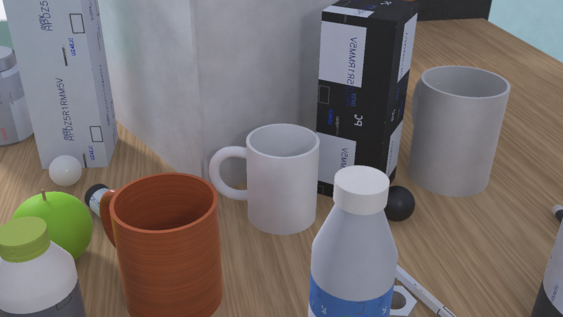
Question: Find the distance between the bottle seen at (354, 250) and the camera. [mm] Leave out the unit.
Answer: 304

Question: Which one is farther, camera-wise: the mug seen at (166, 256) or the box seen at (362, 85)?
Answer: box

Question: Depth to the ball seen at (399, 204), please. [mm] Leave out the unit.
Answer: 520

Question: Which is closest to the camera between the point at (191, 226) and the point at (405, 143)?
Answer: point at (191, 226)

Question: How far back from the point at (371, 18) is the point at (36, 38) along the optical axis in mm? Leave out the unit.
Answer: 72

